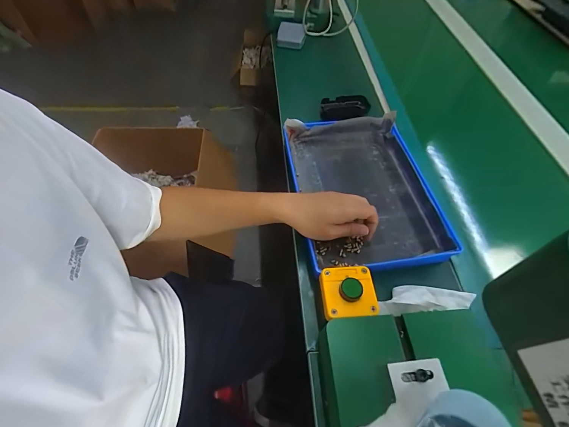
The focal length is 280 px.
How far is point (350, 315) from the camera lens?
356mm

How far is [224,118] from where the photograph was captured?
1957 mm

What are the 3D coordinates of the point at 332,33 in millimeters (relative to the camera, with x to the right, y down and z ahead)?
(150, -560, 888)

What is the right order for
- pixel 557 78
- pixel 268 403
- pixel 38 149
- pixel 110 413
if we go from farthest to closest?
pixel 557 78, pixel 268 403, pixel 110 413, pixel 38 149

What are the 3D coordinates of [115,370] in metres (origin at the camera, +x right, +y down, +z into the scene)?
(-0.212, 0.196, 0.356)

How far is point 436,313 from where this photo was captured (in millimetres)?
359

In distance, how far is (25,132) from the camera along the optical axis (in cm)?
23.5

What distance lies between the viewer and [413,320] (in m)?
0.351

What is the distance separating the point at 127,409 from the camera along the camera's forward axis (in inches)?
13.77

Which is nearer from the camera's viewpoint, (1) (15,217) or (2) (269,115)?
(1) (15,217)

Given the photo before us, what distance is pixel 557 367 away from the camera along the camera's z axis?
0.291 feet

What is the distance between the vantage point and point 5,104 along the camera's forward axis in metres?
0.234

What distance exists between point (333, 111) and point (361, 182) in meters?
0.223

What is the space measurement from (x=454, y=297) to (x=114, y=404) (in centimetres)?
48.3

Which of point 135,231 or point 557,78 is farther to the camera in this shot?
point 557,78

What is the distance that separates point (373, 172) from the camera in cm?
56.8

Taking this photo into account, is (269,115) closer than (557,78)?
No

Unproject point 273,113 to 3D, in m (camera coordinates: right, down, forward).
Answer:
(-0.067, -0.596, 1.707)

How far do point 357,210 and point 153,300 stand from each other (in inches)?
15.13

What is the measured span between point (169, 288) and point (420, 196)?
509 mm

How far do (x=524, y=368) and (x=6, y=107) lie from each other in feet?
1.204

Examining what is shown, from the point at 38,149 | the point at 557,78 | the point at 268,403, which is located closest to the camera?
the point at 38,149

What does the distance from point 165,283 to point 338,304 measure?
36.7 centimetres
